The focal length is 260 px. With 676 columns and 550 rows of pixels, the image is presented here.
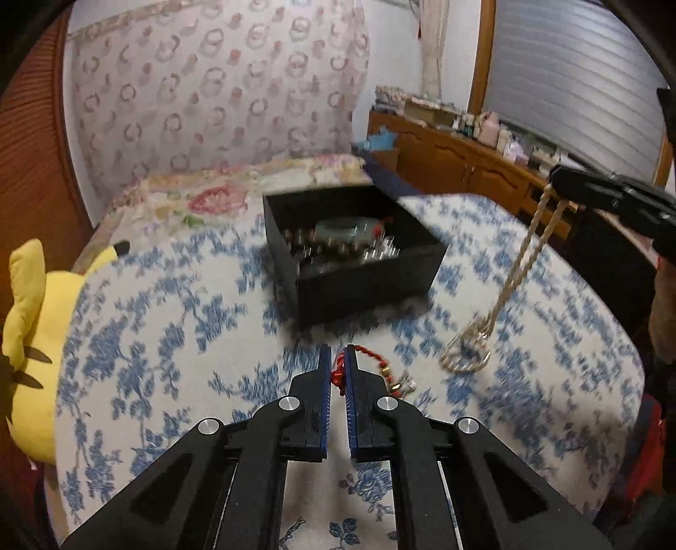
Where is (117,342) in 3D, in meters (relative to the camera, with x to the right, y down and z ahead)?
(-0.197, 0.048, 0.166)

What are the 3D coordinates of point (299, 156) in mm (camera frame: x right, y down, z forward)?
(-317, -1086, 1945)

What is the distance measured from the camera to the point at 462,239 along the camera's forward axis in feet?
1.037

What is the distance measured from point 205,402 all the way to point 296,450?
0.117 metres

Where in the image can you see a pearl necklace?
(513,271)

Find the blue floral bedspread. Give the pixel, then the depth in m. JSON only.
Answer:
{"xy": [169, 339], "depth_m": 0.178}

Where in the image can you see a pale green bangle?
(344,226)

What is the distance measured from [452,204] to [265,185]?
0.882 metres

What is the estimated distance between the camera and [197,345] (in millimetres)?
178

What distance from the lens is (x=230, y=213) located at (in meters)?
0.853

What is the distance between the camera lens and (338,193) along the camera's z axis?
0.877ft

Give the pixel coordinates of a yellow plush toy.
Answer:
(30, 339)

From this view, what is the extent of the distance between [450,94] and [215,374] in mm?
2345

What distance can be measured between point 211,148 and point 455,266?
1964 mm

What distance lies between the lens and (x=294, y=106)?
5.332 feet

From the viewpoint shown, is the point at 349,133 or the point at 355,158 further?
the point at 349,133

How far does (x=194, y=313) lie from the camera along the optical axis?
7.84 inches

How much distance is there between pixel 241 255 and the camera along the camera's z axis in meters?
0.256

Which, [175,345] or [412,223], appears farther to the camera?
[412,223]

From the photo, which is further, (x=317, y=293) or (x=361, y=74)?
(x=361, y=74)

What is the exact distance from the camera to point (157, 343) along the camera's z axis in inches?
6.81

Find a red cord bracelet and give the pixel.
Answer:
(368,370)

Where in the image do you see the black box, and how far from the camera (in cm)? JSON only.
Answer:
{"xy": [363, 262], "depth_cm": 17.1}
